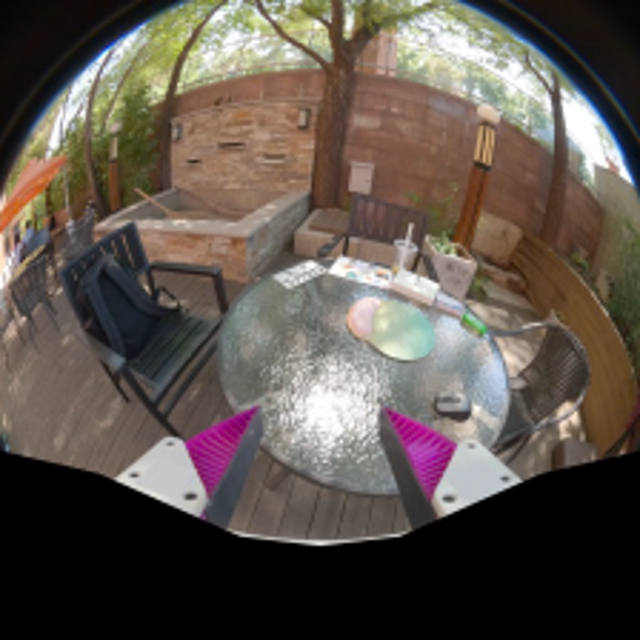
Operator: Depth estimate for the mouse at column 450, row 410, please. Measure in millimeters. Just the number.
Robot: 438
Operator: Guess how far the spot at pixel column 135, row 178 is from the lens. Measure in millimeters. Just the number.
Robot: 2664
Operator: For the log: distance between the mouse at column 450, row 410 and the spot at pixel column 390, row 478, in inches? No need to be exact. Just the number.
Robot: 8
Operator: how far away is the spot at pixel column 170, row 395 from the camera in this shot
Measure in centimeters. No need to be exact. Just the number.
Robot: 105
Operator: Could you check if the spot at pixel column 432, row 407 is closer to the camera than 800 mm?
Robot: yep
